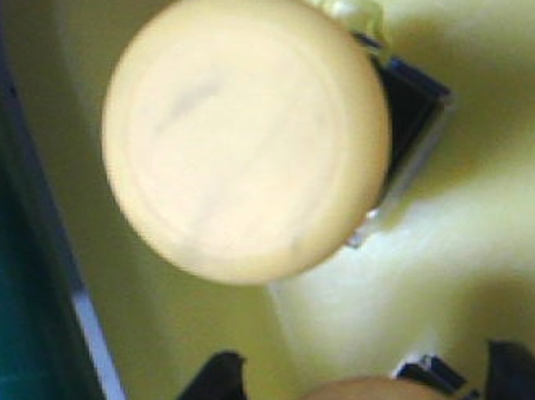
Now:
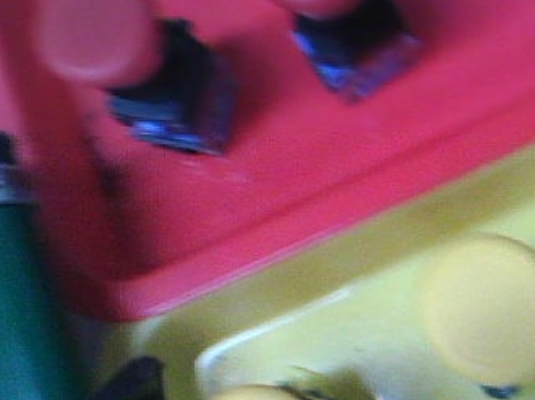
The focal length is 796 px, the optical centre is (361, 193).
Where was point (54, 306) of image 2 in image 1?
out of view
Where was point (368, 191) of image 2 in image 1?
out of view
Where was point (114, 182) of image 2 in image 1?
out of view
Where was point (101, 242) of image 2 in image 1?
out of view
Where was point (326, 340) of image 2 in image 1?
out of view
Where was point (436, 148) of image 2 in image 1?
out of view
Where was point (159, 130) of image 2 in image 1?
out of view
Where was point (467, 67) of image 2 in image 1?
out of view
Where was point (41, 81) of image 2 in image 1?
out of view
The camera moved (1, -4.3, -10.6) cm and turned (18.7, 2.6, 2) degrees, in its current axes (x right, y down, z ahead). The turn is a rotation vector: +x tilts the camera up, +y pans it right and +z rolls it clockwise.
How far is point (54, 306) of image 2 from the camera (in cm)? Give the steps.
Match in image 1: out of view, so can't triangulate
Depth ~ 24.4 cm
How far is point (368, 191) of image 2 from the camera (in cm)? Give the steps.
Match in image 1: out of view, so can't triangulate
Depth ~ 26.5 cm
